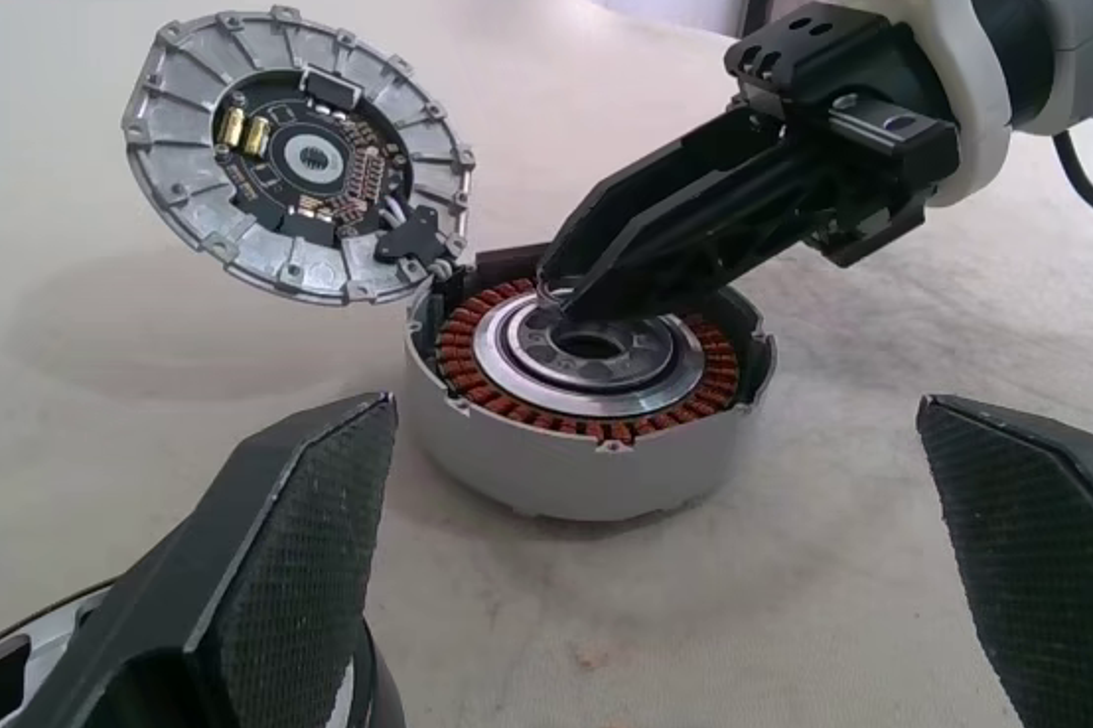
Operator: Pulling a string tight with the lid as the anchor and the round copper-wound motor housing as the far end, which way does it stretch in the image, right or left? Answer in JSON.
Robot: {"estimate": "right"}
Operator: If I want a cropped picture showing the lid without the round copper-wound motor housing, should I cut from the left or right side? Answer in JSON.
Robot: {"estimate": "right"}
Operator: If a scanner read this picture from top to bottom, which of the round copper-wound motor housing or the lid would get scanned last? Answer in JSON.
Robot: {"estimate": "the round copper-wound motor housing"}
